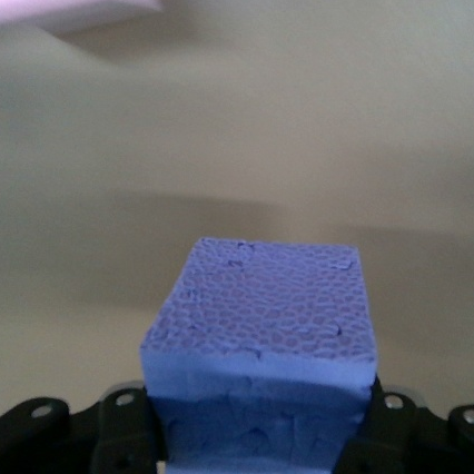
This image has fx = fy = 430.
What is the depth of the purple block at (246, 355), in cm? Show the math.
Real size ≈ 6.3 cm
Endpoints: (140, 350), (375, 363)
Apparent size = √((375 - 140)² + (363 - 350)²) = 235 px
Depth = focal length · real size / apparent size = 430 · 6.3 / 235 = 11.5 cm
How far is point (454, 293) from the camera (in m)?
0.259
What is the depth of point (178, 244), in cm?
25.1
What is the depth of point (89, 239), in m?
0.250
